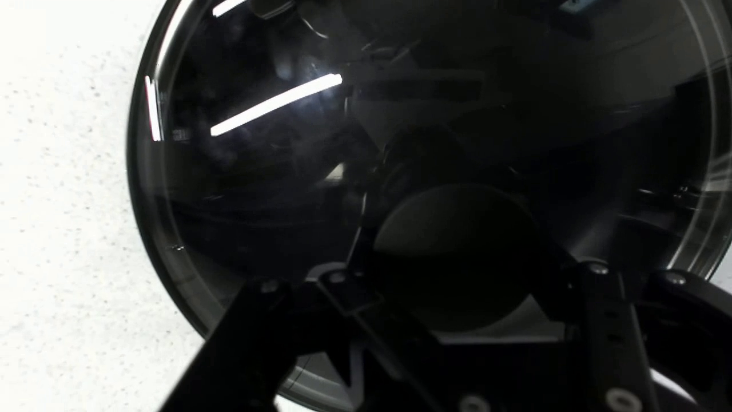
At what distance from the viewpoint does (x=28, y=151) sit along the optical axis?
0.27 meters

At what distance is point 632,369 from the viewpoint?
0.08m

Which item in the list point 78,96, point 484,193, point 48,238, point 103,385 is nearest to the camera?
point 484,193

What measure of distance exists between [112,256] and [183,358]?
0.322 ft

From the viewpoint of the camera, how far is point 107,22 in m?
0.24

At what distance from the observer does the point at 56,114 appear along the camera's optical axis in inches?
10.11

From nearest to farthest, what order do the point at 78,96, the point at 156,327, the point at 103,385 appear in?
the point at 78,96 < the point at 156,327 < the point at 103,385

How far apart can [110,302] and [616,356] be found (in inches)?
13.18

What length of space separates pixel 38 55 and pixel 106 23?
0.154ft

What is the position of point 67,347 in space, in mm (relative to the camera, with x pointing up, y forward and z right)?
(-114, 326, -236)

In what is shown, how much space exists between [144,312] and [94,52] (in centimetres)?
18.3

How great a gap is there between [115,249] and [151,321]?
0.06 metres

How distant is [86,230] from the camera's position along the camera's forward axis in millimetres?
287

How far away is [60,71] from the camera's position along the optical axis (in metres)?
0.25

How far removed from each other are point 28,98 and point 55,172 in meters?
0.05

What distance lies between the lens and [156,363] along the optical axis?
0.33 m

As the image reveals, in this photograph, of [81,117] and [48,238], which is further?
[48,238]

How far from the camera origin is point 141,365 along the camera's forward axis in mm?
332

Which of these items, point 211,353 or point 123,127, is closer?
point 211,353

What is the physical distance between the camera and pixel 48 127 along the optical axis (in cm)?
26.0

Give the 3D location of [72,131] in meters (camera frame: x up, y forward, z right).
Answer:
(0.043, 0.261, -0.186)

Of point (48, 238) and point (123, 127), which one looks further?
point (48, 238)

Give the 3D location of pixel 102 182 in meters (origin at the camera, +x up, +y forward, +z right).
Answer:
(0.012, 0.273, -0.175)
